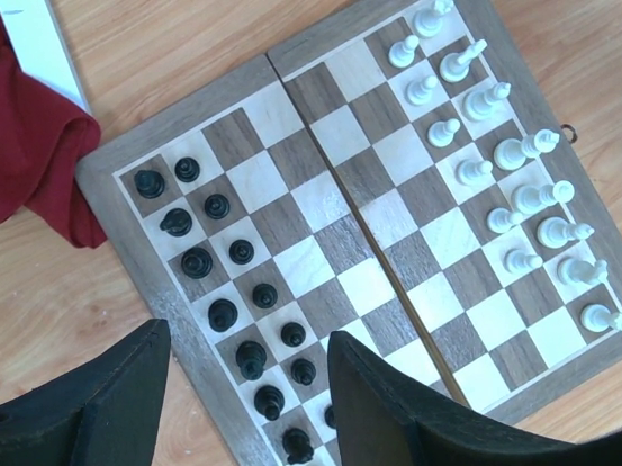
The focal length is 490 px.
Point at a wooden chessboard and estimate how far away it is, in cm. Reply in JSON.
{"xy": [358, 218], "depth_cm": 30.9}
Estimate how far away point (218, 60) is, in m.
0.332
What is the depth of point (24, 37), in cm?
30.5
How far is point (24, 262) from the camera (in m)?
0.334
